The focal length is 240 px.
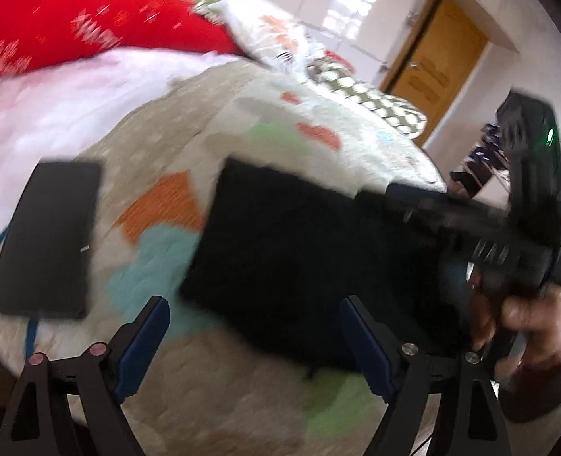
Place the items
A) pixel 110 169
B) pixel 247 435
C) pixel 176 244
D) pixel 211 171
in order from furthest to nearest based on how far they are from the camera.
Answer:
pixel 211 171, pixel 110 169, pixel 176 244, pixel 247 435

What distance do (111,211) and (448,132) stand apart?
3.365m

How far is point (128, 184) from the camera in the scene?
0.185 meters

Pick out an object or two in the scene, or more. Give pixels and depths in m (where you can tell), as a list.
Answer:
- patterned quilt (226, 400): 0.116 m
- blue cable (29, 337)
- black phone (47, 238): 0.115 m
- wooden door (437, 63)
- black pants (286, 250)

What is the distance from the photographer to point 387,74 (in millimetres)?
2207

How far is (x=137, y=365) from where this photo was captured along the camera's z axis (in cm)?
6.5

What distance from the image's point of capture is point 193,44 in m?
0.494

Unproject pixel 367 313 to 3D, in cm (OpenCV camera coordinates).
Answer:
(3.8, 3.6, 9.6)

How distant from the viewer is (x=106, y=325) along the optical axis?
0.111 meters

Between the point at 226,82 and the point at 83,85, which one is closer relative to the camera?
the point at 83,85

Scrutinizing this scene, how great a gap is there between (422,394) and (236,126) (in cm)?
33.8

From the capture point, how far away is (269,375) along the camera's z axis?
0.136 meters

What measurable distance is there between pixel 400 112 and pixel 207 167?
72.2 cm

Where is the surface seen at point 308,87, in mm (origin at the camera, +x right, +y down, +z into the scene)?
(87, -388, 598)

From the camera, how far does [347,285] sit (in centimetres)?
18.9

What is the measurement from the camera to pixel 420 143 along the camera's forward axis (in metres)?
2.762

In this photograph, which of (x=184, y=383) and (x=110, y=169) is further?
(x=110, y=169)

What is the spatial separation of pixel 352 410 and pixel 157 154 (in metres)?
0.290
